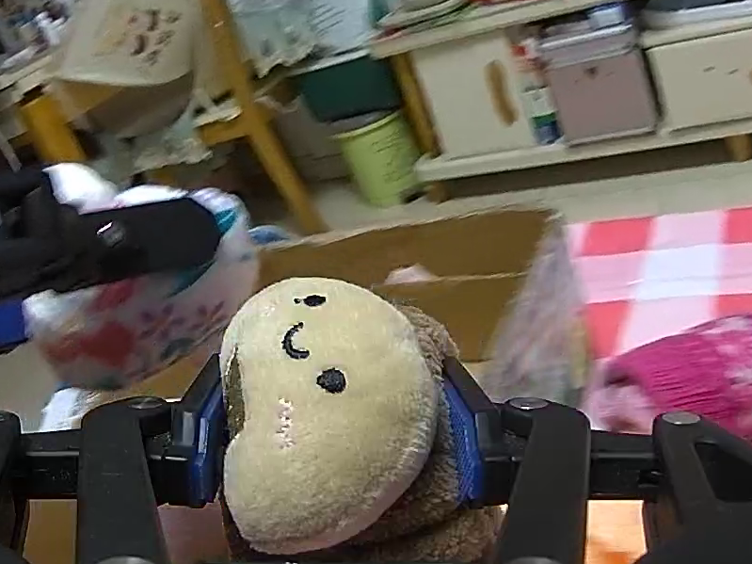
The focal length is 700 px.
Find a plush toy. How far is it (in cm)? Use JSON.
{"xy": [338, 419], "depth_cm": 9.8}
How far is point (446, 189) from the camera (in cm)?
167.2
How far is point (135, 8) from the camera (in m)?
1.466
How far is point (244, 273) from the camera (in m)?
0.194
